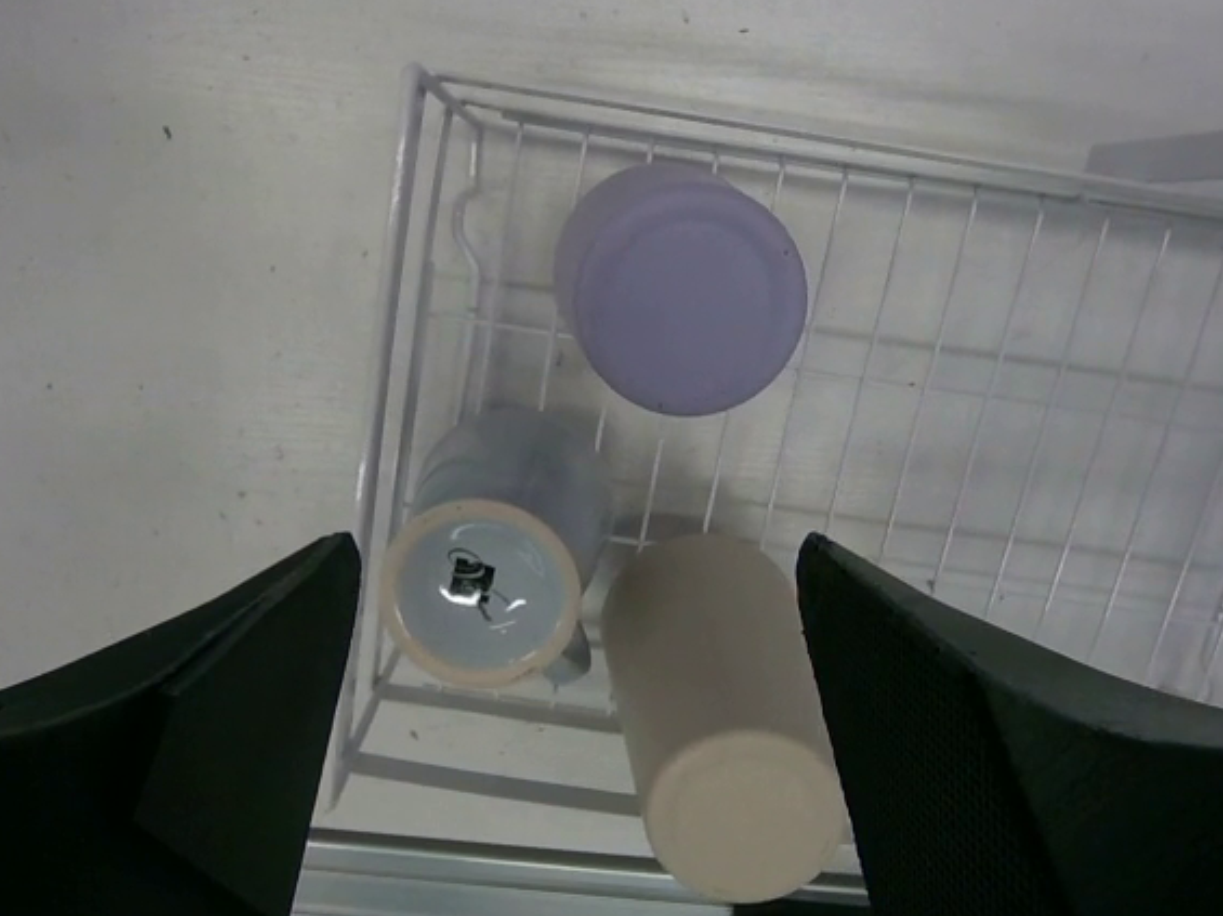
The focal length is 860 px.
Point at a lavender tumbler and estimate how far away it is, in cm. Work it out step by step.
Pixel: (678, 276)
Edge pixels: (595, 370), (759, 206)
Apparent size = sqrt((759 - 595)^2 + (370 - 206)^2) = 232 px
True size ≈ 5.8 cm
Depth = focal length * true size / apparent size = 860 * 5.8 / 232 = 21.5 cm
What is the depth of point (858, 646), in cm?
11.3
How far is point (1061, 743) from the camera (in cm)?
6.6
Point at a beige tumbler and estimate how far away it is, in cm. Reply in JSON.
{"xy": [726, 737], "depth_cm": 24.7}
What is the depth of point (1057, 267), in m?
0.38
